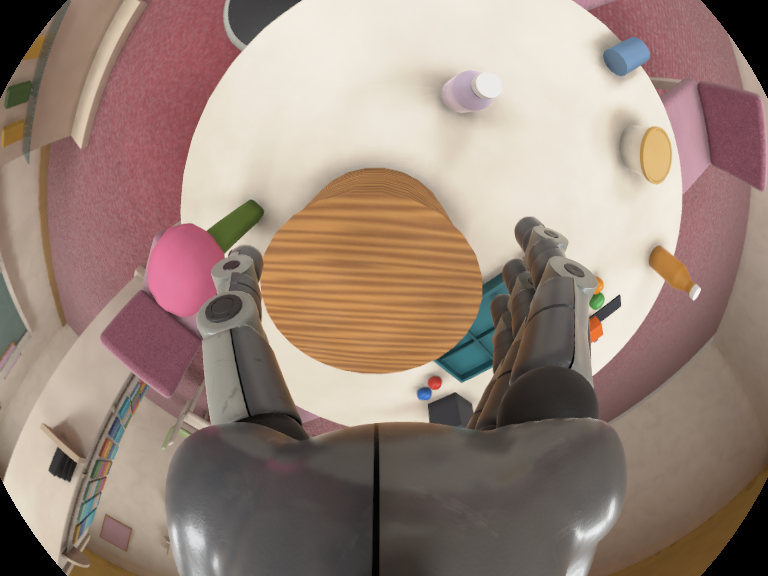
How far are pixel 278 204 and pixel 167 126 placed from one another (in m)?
1.29

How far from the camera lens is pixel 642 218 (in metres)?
0.38

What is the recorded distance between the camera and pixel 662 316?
1586 mm

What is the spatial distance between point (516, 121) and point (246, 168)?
17.84 inches

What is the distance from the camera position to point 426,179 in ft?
1.25

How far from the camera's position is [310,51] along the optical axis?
258mm

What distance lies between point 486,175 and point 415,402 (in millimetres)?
680

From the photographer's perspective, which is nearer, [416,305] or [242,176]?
[416,305]

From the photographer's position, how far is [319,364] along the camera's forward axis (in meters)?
0.66

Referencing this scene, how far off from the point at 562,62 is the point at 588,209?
28.8cm

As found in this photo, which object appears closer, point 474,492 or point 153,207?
point 474,492

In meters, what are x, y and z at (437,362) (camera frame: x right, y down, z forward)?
(0.130, 0.180, 0.599)

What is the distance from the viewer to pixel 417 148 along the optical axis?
0.35 meters

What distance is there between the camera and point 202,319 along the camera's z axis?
88 millimetres

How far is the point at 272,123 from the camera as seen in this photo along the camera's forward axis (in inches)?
12.78

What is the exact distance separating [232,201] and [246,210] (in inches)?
2.63

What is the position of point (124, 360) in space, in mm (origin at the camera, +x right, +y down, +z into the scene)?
(-1037, 290, 627)

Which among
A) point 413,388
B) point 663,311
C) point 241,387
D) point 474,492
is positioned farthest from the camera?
point 663,311

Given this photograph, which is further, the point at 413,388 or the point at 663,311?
the point at 663,311

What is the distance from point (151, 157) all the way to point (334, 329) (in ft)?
5.34

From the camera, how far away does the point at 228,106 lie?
0.30 meters

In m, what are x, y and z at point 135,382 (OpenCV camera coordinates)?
(-1.703, 0.647, 1.094)

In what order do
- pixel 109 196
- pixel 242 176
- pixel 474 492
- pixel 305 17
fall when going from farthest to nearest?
1. pixel 109 196
2. pixel 242 176
3. pixel 305 17
4. pixel 474 492
